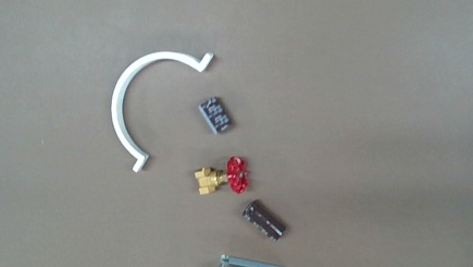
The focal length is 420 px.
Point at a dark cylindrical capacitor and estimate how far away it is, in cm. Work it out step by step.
Location: (263, 220)
Endpoints: (247, 205), (281, 236)
Span in pixels = √((281 − 247)² + (236 − 205)²) = 46 px
Real span ≈ 6.6 cm
Depth = focal length × real span ÷ span in pixels = 420 × 6.6 ÷ 46 = 60.3 cm
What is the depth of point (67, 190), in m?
0.644
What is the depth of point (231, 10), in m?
0.592
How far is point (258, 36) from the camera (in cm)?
59.5
